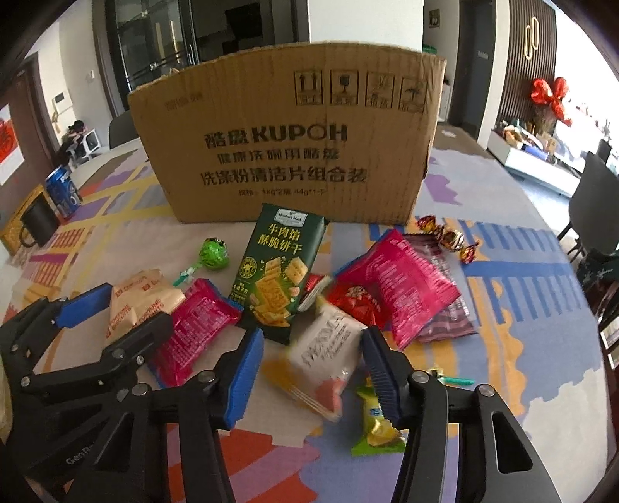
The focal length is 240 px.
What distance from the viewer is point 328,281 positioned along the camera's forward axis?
16.8cm

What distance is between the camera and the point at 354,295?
0.481 feet

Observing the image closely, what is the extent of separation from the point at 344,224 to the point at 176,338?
16.0 cm

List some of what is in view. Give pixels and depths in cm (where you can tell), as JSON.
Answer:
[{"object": "green cracker pack", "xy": [279, 271], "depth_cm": 14.2}, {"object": "yellow-green candy packet", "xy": [377, 430], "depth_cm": 9.6}, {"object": "black mug", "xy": [39, 226]}, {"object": "green lollipop", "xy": [214, 254], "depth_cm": 16.9}, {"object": "white packet", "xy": [329, 356], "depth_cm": 11.3}]

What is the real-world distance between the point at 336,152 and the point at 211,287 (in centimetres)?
13.1

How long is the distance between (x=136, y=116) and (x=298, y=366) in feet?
0.701

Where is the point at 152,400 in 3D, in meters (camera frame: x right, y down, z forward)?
(-0.057, 0.047, 0.060)

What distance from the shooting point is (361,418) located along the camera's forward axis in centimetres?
11.3

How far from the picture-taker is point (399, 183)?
165 mm

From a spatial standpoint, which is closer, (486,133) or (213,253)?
(213,253)

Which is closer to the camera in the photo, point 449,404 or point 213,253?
point 449,404

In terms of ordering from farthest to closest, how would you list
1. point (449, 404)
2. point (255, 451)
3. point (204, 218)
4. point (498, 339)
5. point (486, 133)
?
point (486, 133)
point (204, 218)
point (498, 339)
point (255, 451)
point (449, 404)

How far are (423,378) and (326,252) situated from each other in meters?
0.130

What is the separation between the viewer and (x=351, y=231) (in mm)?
199

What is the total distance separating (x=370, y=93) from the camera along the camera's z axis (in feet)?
0.366

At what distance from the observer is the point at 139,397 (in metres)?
0.057

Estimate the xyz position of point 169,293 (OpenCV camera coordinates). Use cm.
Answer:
(-8.9, 1.6, 12.9)

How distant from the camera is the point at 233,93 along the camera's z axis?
0.381 ft
